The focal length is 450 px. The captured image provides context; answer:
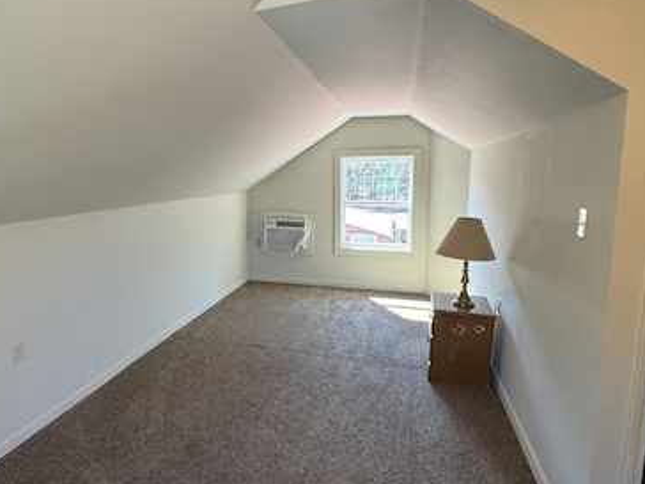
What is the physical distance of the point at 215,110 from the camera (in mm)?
2380

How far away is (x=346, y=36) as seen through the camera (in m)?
2.16

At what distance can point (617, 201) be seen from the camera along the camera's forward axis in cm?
164

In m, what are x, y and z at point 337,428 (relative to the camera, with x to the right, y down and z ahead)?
(0.05, 1.06, 2.63)

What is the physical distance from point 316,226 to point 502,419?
130 inches

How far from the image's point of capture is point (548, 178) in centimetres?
236

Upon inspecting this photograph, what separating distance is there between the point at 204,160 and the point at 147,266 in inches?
41.3

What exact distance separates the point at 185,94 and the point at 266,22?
475mm

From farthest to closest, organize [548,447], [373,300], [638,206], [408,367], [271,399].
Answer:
[373,300] > [408,367] > [271,399] > [548,447] > [638,206]

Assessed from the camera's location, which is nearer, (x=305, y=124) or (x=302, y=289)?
(x=305, y=124)

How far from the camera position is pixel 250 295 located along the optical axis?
5290 millimetres

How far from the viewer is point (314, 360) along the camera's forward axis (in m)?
3.54

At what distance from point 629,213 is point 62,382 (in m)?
2.82

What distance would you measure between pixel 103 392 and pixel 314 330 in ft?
6.47

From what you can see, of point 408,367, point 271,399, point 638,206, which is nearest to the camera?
point 638,206

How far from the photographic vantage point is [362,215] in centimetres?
578

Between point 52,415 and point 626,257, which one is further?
point 52,415

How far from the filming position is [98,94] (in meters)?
1.54

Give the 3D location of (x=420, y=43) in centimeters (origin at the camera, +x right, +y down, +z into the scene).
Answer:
(44, -96, 233)

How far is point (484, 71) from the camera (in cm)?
227

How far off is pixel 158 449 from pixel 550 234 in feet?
7.13

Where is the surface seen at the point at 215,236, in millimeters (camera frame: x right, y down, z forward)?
(-1222, -58, 4840)
